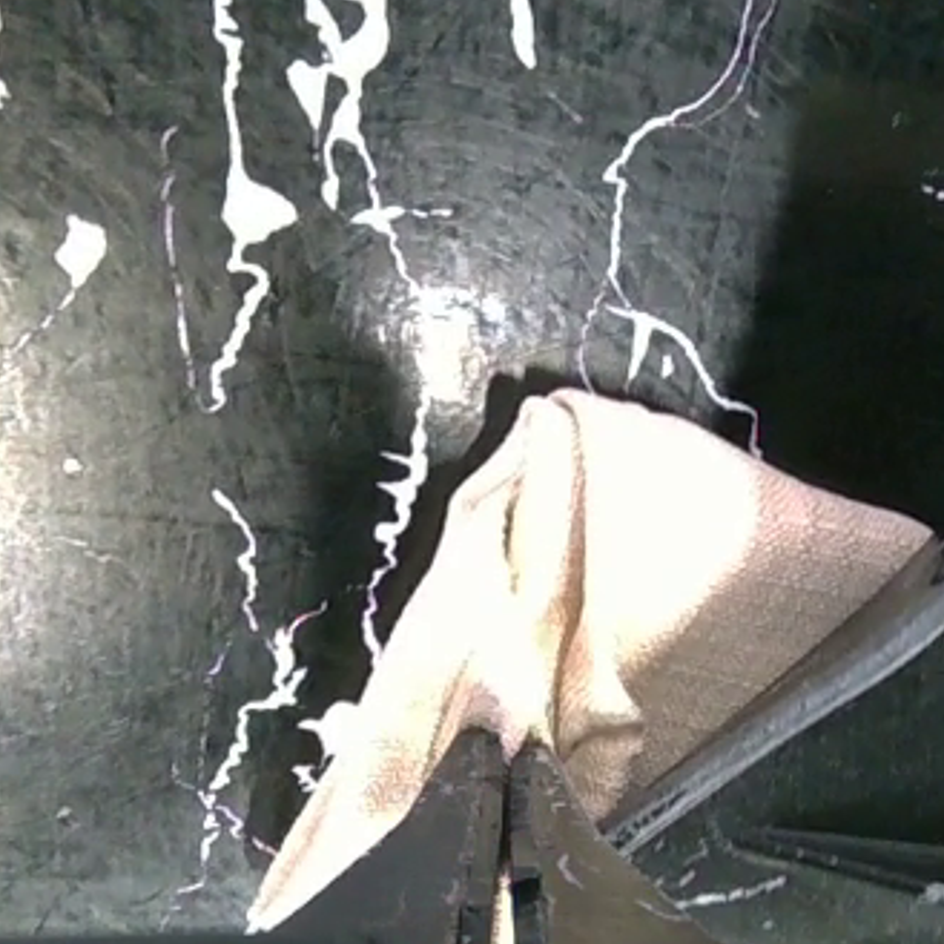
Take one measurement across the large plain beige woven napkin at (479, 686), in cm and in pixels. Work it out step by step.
Actual size ≈ 8.6 cm
Edge pixels: (273, 862), (749, 456)
Size in the image = √((749 − 273)² + (862 − 456)²) = 626 px
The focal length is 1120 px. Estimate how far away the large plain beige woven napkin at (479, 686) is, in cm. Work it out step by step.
Distance = focal length × actual size ÷ size in the image = 1120 × 8.6 ÷ 626 = 15.4 cm
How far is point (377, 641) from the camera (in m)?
0.156
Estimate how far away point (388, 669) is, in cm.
15.2
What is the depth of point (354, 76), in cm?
13.2
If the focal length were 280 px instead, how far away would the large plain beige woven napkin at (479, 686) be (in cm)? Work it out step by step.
Distance = focal length × actual size ÷ size in the image = 280 × 8.6 ÷ 626 = 3.8 cm
